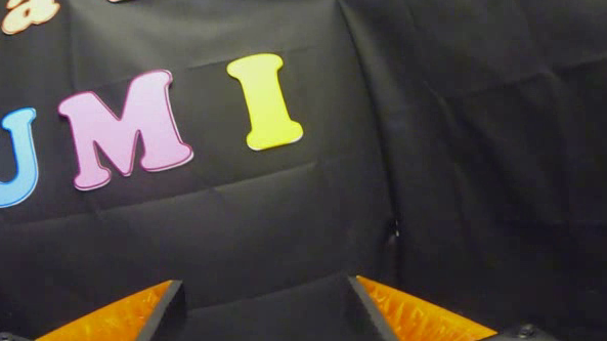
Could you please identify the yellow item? It is a cut-out of the capital letter I.
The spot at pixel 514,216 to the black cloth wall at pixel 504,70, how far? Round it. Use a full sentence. The Euclidean distance from the spot at pixel 514,216 to the black cloth wall at pixel 504,70 measures 0.36 m.
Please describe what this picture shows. The picture shows colourful cut-out letters, including a pink M and a yellow I, on a creased black cloth, with the orange fingers of a gripper at the bottom edge.
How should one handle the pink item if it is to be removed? It should be gripped by an edge and peeled away gently, as it appears thin and could bend or tear.
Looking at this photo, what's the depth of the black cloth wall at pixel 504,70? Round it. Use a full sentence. Relative to the camera, the black cloth wall at pixel 504,70 sits at a depth of 0.57 m.
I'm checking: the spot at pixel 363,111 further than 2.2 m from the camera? no
